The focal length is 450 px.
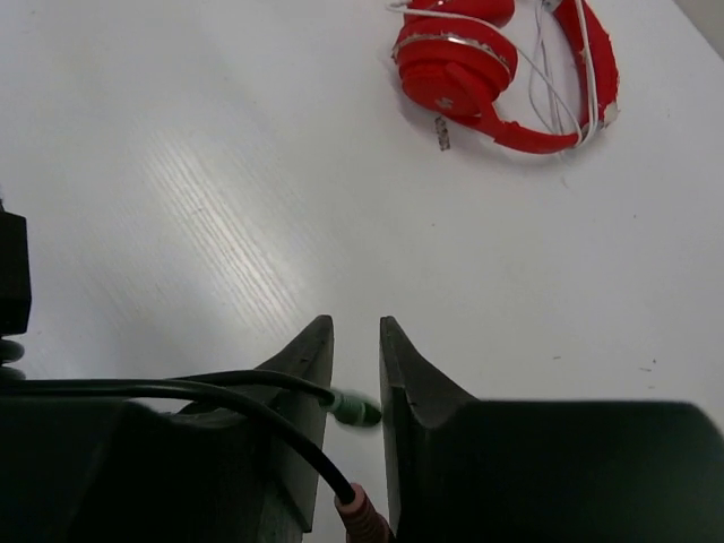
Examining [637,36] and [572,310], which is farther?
[637,36]

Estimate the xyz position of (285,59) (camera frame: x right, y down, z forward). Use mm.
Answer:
(-71, -171, 362)

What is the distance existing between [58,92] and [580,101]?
0.430m

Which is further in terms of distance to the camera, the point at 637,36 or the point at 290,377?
the point at 637,36

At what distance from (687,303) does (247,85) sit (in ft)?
1.359

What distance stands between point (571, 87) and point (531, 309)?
21.3 centimetres

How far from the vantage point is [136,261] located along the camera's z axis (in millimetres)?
310

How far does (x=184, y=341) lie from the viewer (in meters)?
0.305

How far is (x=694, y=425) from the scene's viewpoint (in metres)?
0.032

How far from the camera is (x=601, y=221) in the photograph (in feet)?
1.258

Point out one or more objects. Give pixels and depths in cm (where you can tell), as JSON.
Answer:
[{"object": "pink plug", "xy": [362, 510]}, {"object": "green plug", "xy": [356, 411]}, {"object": "red headphones", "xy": [497, 69], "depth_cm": 31.6}]

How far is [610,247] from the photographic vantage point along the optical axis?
380 millimetres

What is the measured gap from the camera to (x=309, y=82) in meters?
0.362

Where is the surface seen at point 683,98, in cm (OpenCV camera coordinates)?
(30.4, -16.5, 42.7)

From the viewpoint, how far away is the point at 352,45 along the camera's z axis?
14.78 inches

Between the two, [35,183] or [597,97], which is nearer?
[35,183]

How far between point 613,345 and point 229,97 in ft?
1.208

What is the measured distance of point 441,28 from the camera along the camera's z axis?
1.014 ft
